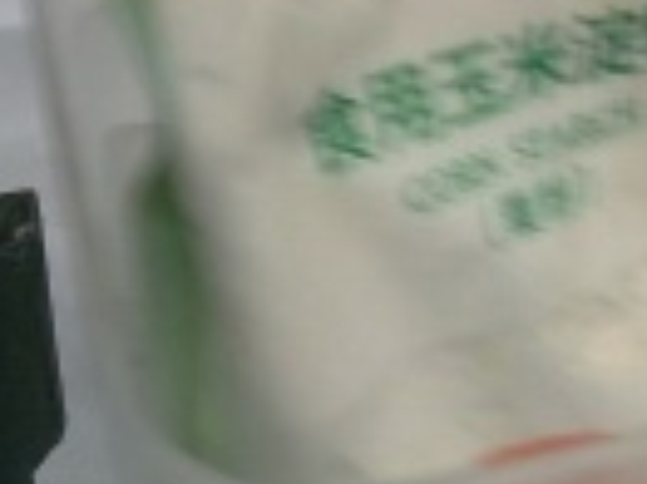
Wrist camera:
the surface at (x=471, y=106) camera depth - 6.0 in
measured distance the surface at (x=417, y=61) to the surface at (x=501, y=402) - 2.1 in
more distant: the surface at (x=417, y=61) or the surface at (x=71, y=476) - the surface at (x=71, y=476)
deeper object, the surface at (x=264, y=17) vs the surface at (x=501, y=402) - the surface at (x=501, y=402)
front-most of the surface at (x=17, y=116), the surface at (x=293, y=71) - the surface at (x=293, y=71)
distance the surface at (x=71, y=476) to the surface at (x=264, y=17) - 5.3 in
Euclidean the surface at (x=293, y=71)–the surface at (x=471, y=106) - 1.1 in
